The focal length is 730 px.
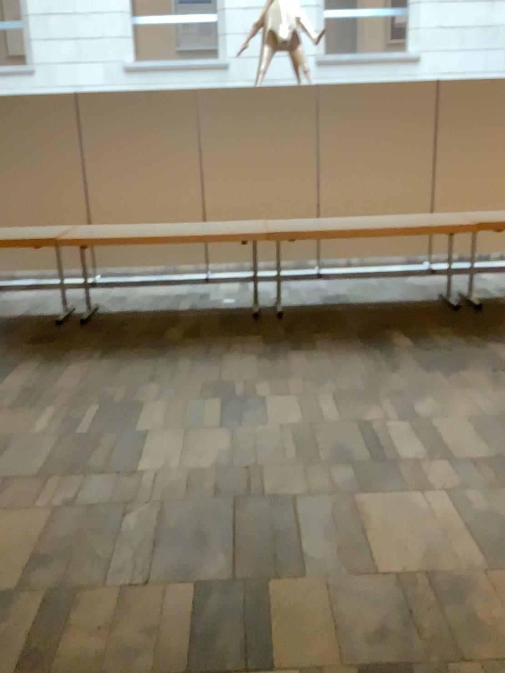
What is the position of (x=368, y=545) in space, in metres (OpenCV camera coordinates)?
(0.44, 0.79, 2.74)

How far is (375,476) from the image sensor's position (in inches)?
130

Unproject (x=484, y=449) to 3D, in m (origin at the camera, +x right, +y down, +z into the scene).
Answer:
(1.13, 0.55, 3.54)

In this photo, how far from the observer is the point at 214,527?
291 centimetres

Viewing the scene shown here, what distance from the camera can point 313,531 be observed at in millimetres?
2853

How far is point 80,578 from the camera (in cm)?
259

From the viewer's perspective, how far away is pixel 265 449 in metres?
3.63

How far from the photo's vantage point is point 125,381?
475 cm

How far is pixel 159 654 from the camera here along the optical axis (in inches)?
86.8

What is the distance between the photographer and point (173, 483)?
330 cm

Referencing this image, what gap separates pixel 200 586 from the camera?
99.7 inches

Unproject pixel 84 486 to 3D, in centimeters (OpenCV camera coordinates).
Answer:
(-76, 68, 329)

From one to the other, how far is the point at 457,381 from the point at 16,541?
9.16 feet

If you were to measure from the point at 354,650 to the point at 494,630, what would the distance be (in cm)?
45
